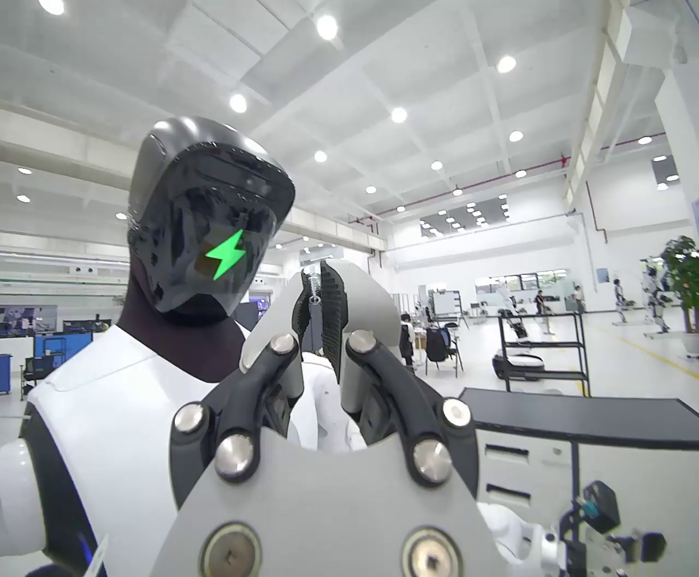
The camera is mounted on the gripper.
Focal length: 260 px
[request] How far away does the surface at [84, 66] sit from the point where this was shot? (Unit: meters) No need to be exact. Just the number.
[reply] 3.0
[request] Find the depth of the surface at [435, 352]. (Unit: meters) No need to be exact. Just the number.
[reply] 4.4
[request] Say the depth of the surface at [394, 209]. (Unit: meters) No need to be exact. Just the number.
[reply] 7.8
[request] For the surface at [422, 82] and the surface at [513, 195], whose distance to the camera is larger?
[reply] surface at [513, 195]
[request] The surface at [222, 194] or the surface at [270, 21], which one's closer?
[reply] surface at [222, 194]
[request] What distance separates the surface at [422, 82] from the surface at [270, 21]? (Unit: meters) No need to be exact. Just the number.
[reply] 2.2
